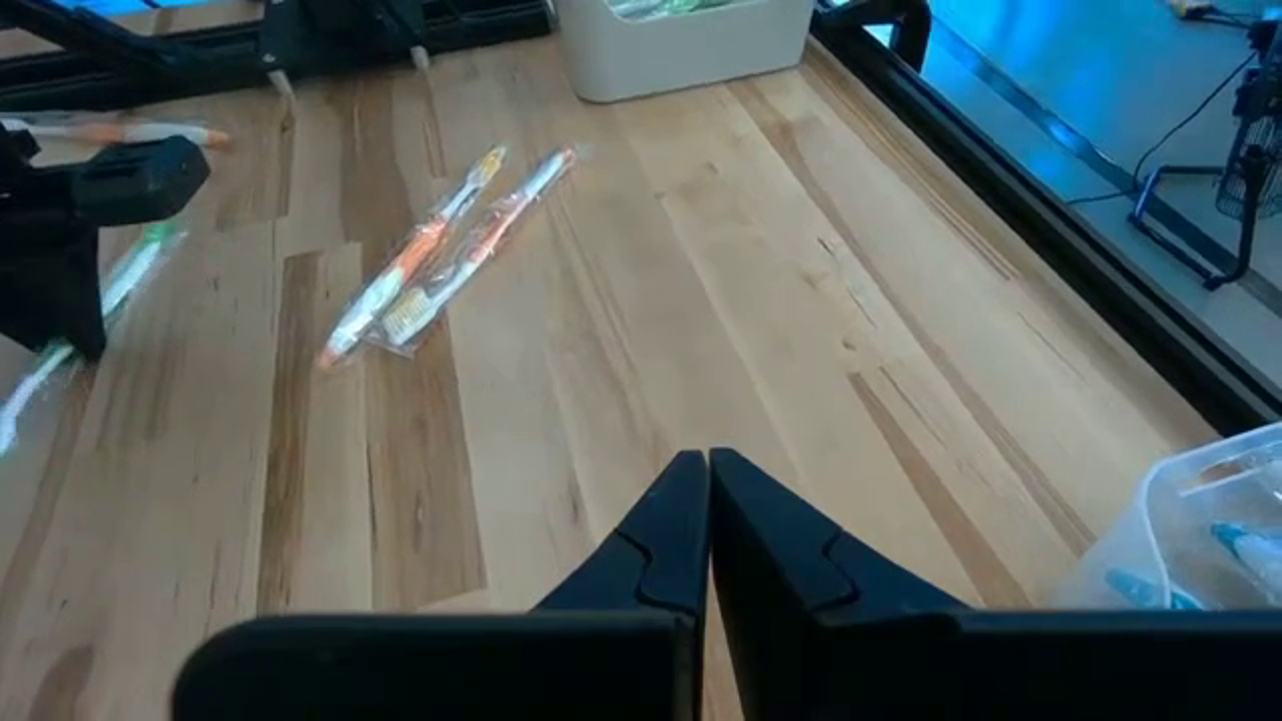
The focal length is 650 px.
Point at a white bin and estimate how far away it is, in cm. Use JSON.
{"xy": [633, 59], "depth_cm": 44.6}
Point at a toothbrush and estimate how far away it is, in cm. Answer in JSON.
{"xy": [381, 291], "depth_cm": 34.5}
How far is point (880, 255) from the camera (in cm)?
36.1
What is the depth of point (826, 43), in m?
0.505
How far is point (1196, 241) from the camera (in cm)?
154.7
